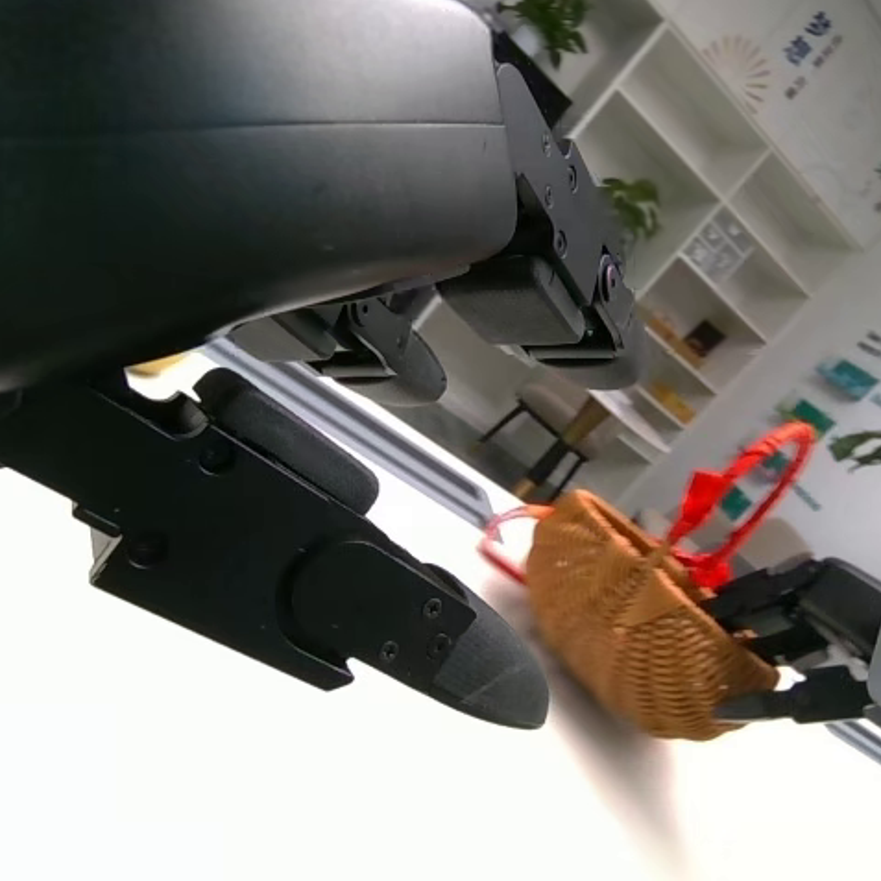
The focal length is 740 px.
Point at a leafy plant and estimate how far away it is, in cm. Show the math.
Pixel: (634, 202)
Endpoints: (631, 183), (631, 235)
Size in pixels = 235 - 183 = 52 px
Physical size: about 25.6 cm
Depth = focal length * physical size / size in pixels = 740 * 25.6 / 52 = 364.3 cm
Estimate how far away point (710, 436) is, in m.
3.90
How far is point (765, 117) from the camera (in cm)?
339.3
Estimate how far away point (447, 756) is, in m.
0.34
